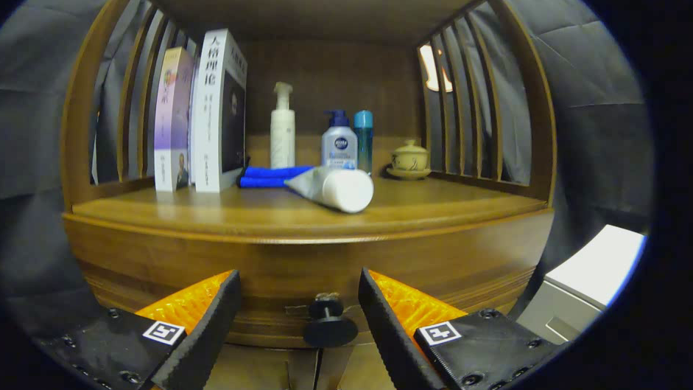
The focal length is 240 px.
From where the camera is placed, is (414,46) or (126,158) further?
(414,46)

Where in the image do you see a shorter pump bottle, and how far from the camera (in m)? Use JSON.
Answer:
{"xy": [339, 144], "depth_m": 0.393}

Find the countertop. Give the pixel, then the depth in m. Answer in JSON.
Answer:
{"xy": [241, 210], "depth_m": 0.199}

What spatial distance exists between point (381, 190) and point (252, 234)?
0.207 m

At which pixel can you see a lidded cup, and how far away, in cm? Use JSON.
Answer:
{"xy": [409, 159], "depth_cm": 43.1}

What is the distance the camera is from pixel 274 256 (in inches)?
6.15

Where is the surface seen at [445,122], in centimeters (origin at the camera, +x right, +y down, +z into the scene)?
(20.4, -16.1, 43.7)

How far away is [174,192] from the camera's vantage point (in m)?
0.254

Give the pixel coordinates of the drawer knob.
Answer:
(329, 326)

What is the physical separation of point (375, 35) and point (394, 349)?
600mm

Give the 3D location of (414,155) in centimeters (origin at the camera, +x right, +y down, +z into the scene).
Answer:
(12.8, -8.1, 42.6)

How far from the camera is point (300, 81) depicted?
1.526 ft

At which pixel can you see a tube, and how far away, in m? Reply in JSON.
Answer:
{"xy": [333, 188], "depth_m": 0.201}

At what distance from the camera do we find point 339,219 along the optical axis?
0.188m

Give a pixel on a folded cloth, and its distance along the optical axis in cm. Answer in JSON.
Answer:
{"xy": [269, 174], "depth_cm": 32.9}

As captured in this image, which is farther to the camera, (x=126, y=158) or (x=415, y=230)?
(x=126, y=158)

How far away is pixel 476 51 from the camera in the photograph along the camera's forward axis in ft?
1.019

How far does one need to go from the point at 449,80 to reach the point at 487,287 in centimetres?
42.0

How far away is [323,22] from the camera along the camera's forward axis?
1.219ft

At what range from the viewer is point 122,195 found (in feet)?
0.679

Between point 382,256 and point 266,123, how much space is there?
1.363 feet

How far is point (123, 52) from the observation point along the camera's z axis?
403 millimetres
